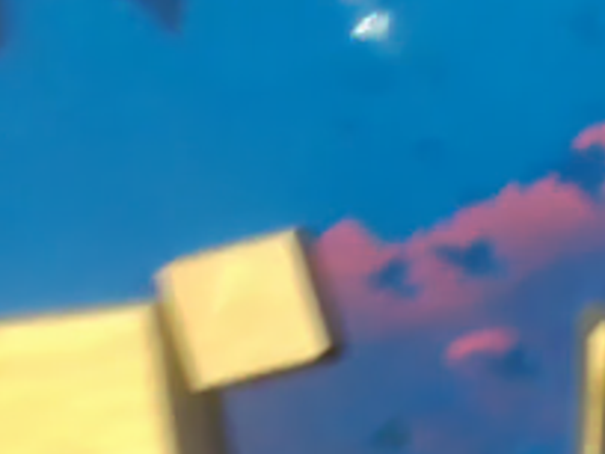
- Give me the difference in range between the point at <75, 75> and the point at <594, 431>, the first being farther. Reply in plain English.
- The point at <75, 75> is 2.3 in farther back.
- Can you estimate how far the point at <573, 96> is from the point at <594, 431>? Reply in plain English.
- I get 3.4 in.
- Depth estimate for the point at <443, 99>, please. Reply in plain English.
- 12.7 in, roughly.
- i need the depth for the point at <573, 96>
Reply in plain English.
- The point at <573, 96> sits about 12.5 in away.
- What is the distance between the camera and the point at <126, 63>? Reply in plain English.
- 13.0 in or so.
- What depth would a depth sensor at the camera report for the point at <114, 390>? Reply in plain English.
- Estimated at 11.3 in.
